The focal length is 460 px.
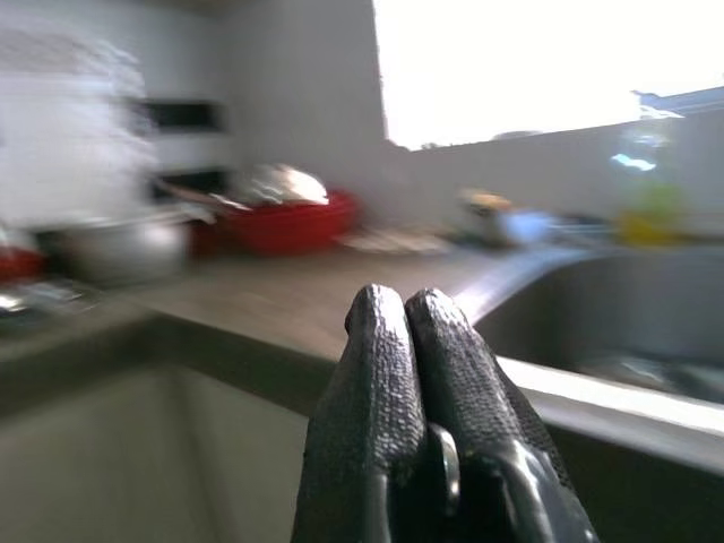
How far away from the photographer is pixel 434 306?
0.287 ft

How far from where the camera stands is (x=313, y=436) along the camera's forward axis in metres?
0.064

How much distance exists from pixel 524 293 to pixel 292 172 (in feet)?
1.800

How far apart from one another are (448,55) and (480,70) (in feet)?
0.273

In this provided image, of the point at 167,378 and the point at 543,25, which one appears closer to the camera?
the point at 167,378

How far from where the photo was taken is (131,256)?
853 millimetres

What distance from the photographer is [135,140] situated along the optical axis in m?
1.180

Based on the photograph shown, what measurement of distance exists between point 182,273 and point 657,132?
0.839 meters

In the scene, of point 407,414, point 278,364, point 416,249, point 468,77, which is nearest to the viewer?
point 407,414

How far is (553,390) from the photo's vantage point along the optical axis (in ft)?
1.005

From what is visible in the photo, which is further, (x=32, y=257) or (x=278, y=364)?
(x=32, y=257)

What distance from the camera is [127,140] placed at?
1165 mm

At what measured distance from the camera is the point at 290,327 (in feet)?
1.666

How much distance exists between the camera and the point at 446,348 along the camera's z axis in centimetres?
7.3

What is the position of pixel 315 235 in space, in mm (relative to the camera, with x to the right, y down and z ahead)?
(-94, -57, 925)

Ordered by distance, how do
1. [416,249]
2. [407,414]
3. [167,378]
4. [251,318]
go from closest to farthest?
[407,414], [251,318], [167,378], [416,249]

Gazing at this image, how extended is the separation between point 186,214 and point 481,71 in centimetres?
66.8

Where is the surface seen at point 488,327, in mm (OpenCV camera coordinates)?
(142, 71, 513)

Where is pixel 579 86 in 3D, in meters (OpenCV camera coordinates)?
(0.404, -0.329, 0.846)

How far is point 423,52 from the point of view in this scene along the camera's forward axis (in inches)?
39.42

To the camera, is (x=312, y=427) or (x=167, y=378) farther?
(x=167, y=378)

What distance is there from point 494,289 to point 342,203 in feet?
1.527
